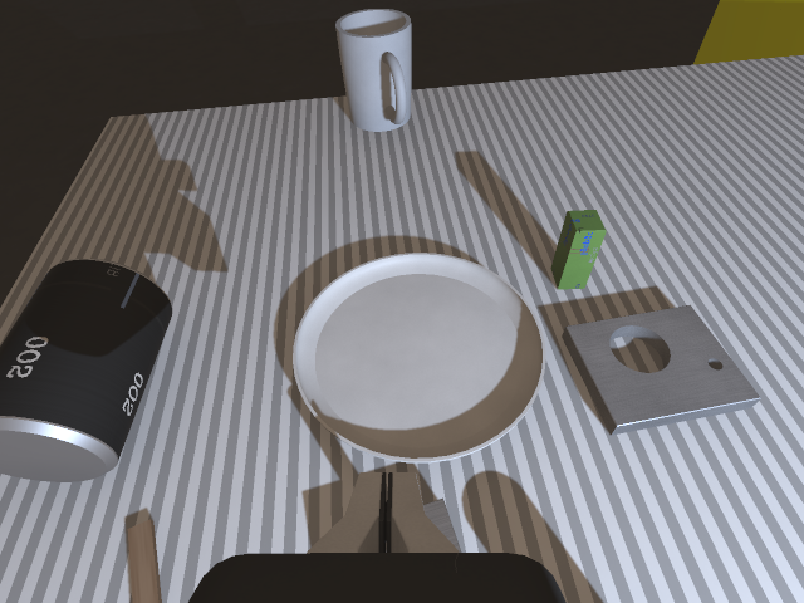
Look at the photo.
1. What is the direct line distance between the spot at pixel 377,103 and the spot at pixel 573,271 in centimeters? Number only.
26.8
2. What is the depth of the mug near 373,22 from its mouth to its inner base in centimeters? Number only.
8.6
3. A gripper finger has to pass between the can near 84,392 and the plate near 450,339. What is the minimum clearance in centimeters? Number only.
8.2
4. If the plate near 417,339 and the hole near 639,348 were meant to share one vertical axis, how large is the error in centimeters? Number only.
13.9
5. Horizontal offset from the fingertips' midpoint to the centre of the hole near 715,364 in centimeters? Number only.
21.8
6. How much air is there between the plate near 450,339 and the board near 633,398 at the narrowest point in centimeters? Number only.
1.7
